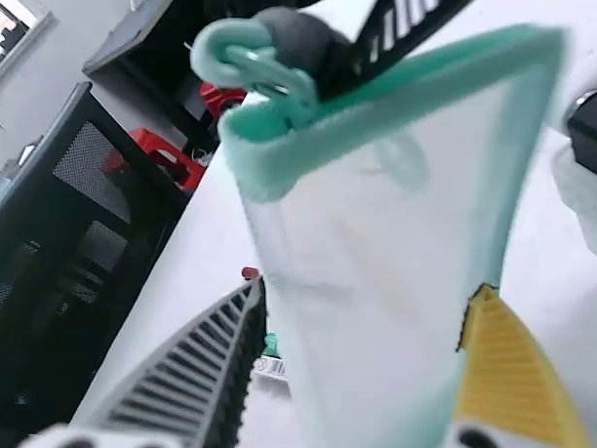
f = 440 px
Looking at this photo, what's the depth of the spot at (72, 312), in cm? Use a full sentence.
The range from the camera to the spot at (72, 312) is 64.8 centimeters.
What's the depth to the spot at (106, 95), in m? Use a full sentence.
Seen from the camera, the spot at (106, 95) lies at a depth of 2.206 meters.
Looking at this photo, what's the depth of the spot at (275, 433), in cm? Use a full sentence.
The camera sees the spot at (275, 433) at a depth of 34.3 centimeters.
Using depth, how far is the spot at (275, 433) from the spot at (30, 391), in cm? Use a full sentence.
The 3D distance between the spot at (275, 433) and the spot at (30, 391) comes to 43.3 centimeters.
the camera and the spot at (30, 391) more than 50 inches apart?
no
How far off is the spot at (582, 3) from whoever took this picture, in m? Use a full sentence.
The range from the camera to the spot at (582, 3) is 0.375 meters.
